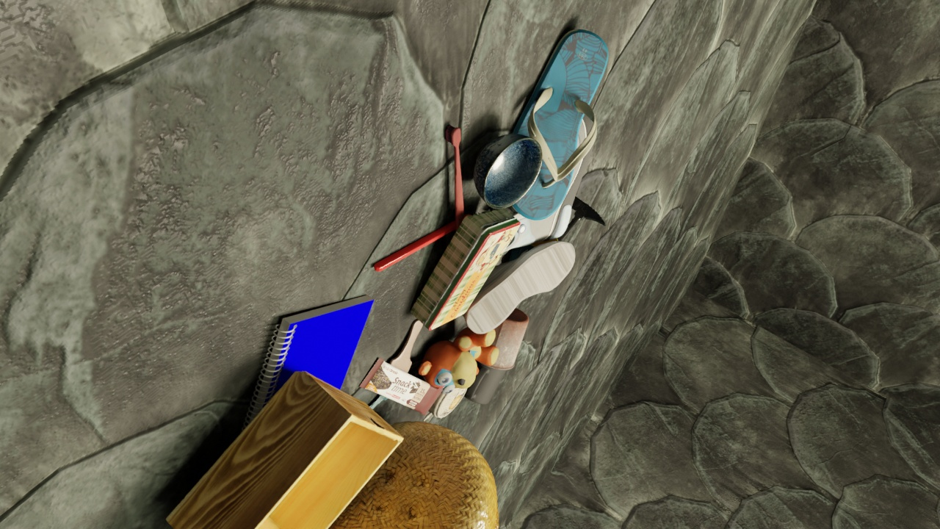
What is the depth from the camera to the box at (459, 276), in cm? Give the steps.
Edge pixels: (506, 208), (430, 330)
Actual span parallel to the image plane ≈ 22.4 cm
Span in pixels = √((506 − 430)² + (330 − 208)²) = 144 px
Focal length ≈ 670 px
Distance from the camera = focal length × actual span ÷ span in pixels = 670 × 22.4 ÷ 144 = 104.2 cm
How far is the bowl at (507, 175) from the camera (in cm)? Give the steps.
Edge pixels: (507, 134), (506, 208)
Actual span parallel to the image plane ≈ 10.7 cm
Span in pixels = √((507 − 506)² + (208 − 134)²) = 74 px
Distance from the camera = focal length × actual span ÷ span in pixels = 670 × 10.7 ÷ 74 = 96.9 cm
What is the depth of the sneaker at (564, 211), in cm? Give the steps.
Edge pixels: (588, 121), (508, 250)
Actual span parallel to the image plane ≈ 25.0 cm
Span in pixels = √((588 − 508)² + (250 − 121)²) = 152 px
Distance from the camera = focal length × actual span ÷ span in pixels = 670 × 25.0 ÷ 152 = 110.2 cm
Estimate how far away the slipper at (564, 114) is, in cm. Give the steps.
Edge pixels: (589, 30), (520, 215)
Actual span parallel to the image plane ≈ 29.7 cm
Span in pixels = √((589 − 520)² + (215 − 30)²) = 197 px
Distance from the camera = focal length × actual span ÷ span in pixels = 670 × 29.7 ÷ 197 = 101.0 cm
